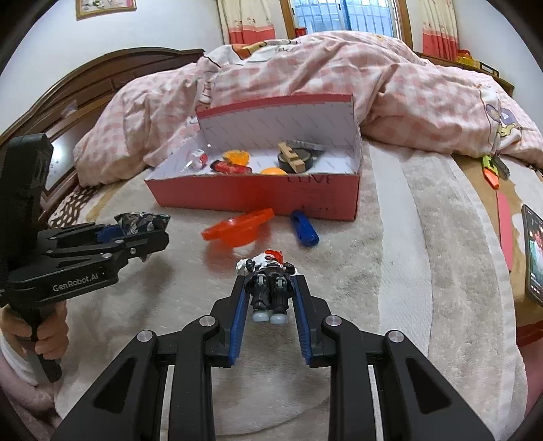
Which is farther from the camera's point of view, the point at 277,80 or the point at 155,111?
the point at 155,111

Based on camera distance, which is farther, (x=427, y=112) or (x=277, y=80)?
(x=277, y=80)

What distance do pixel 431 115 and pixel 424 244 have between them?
0.22 meters

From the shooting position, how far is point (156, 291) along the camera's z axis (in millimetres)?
181

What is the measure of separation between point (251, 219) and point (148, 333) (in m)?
0.13

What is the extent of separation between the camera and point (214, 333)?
72mm

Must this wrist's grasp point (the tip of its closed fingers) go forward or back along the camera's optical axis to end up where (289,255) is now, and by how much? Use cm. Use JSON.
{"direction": "forward", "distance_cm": 5.2}

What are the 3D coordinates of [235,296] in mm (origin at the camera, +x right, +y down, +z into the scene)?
(-17, 33, 96)

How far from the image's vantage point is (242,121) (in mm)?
321

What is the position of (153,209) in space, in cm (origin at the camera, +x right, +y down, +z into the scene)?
(-18.5, -2.9, 28.7)

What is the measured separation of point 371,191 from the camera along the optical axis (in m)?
0.22

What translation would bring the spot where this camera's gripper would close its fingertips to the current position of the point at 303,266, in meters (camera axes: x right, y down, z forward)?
(0.025, -0.004, 0.042)

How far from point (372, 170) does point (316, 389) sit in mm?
254

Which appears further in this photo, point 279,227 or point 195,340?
point 279,227

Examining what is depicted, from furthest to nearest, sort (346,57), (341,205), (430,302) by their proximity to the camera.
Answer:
(346,57) → (341,205) → (430,302)

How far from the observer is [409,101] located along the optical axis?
219mm

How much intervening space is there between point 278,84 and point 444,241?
0.33m

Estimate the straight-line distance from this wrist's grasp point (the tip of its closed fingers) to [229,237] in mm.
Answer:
72

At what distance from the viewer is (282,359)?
0.401ft

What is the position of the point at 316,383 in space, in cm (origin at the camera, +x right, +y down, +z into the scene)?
(2.9, 10.0, 10.6)

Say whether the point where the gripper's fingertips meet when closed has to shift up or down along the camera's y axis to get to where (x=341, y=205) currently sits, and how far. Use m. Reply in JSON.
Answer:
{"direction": "up", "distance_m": 0.058}

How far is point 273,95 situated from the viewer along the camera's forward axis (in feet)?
0.99

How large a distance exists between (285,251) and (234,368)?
0.11m

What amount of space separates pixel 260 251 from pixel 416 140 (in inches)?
11.76

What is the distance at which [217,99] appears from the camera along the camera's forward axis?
331 mm

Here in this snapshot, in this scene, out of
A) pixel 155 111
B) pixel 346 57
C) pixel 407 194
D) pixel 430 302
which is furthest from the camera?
pixel 155 111

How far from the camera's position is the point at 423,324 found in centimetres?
11.2
